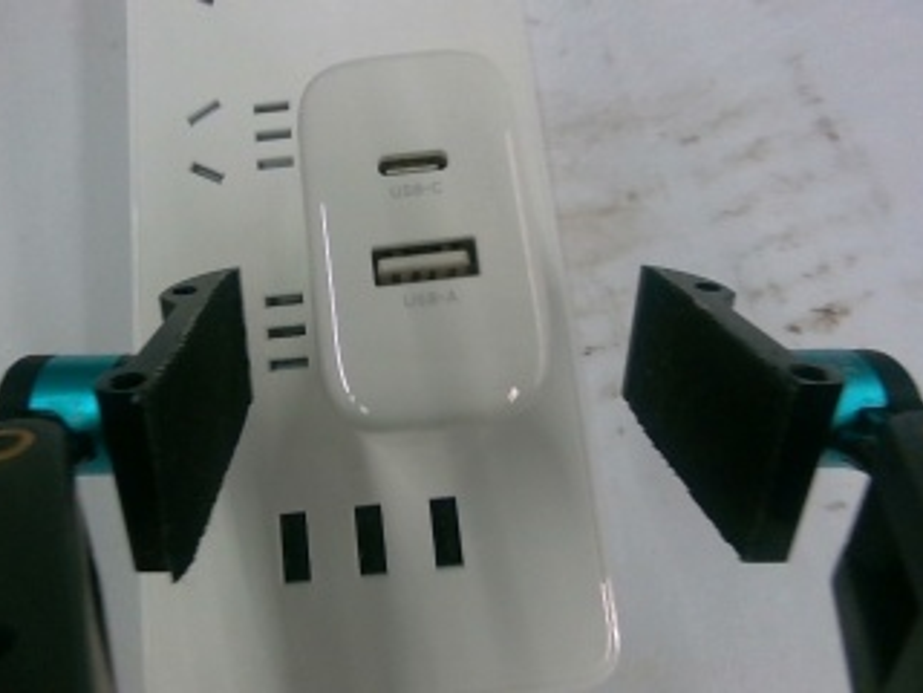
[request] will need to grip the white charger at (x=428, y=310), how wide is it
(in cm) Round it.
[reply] 4
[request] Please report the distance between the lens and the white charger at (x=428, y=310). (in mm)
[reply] 120
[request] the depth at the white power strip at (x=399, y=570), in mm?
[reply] 113
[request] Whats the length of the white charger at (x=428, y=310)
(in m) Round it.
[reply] 0.08
